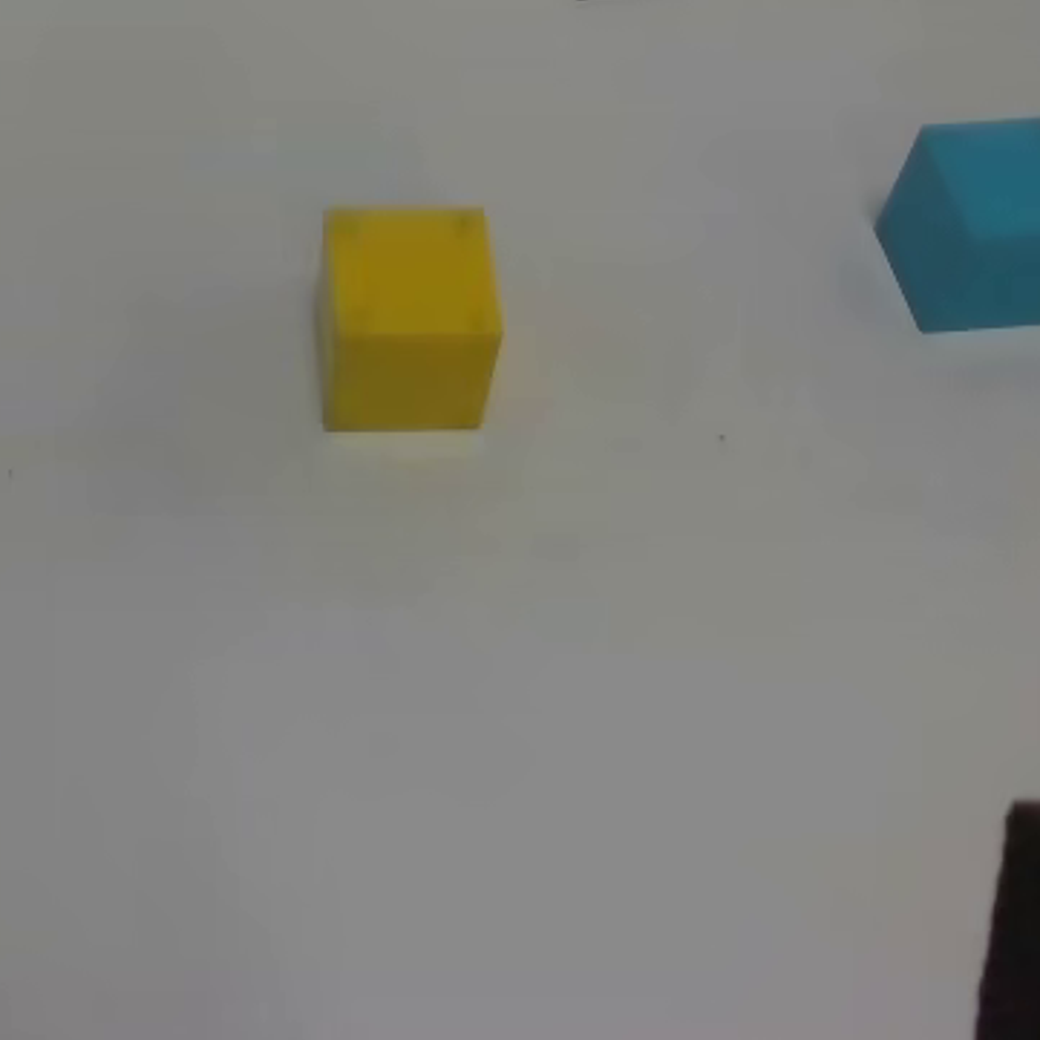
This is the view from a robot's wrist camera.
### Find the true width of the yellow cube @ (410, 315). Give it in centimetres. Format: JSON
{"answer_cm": 4.3}

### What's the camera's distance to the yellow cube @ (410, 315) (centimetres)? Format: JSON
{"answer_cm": 41.2}

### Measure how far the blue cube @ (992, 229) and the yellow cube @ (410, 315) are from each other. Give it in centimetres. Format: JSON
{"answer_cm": 15.4}

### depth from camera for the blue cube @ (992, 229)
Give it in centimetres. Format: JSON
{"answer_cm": 44.7}

